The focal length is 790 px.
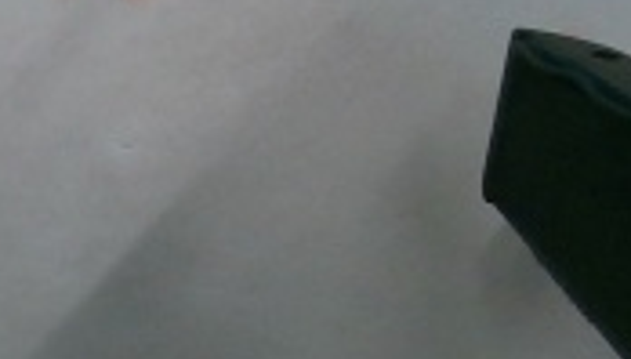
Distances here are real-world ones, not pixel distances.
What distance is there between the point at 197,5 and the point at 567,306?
0.073 meters

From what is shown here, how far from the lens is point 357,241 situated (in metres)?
0.117

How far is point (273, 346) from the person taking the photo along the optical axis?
0.113 m

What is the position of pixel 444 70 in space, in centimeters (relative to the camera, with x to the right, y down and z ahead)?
(1.9, -1.7, 12.5)

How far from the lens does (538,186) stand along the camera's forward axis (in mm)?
94

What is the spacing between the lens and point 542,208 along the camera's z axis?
94 mm

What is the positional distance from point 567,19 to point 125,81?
0.227 feet

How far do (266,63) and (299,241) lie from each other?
0.099 feet

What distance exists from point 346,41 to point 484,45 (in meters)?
0.020

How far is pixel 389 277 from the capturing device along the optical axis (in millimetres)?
115

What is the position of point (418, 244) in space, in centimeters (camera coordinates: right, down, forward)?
(1.4, 0.9, 11.6)

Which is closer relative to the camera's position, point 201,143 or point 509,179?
point 509,179

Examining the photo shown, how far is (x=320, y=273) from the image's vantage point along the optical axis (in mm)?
116

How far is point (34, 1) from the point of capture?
0.138m

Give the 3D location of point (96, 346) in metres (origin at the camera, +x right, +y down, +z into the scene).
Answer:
(-0.033, 0.025, 0.115)

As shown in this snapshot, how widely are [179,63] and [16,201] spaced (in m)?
0.036

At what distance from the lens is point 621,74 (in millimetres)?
87

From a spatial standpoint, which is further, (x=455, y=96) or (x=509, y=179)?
(x=455, y=96)

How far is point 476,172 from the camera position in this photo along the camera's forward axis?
119 millimetres

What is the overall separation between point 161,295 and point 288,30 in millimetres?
47
